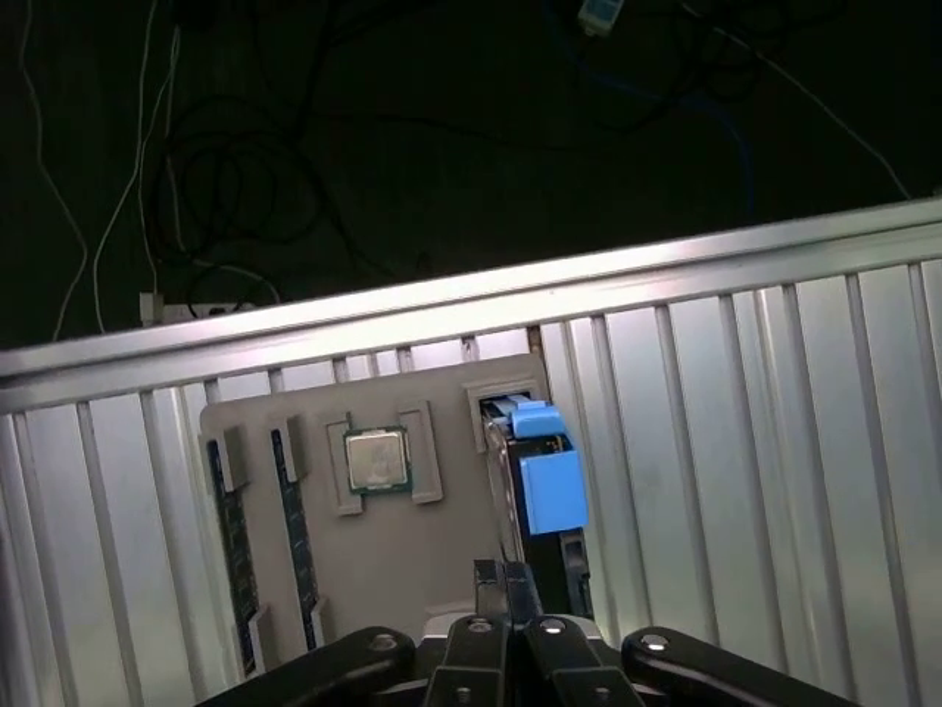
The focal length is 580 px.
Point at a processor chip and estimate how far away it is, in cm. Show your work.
Position in the image: (377, 455)
Edge pixels: (374, 428), (380, 491)
Size in the image = √((380 - 374)² + (491 - 428)²) = 63 px
True size ≈ 3.7 cm
Depth = focal length · true size / size in the image = 580 · 3.7 / 63 = 34.1 cm
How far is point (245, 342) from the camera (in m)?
0.353
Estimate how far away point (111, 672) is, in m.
0.355
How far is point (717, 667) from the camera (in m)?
0.100
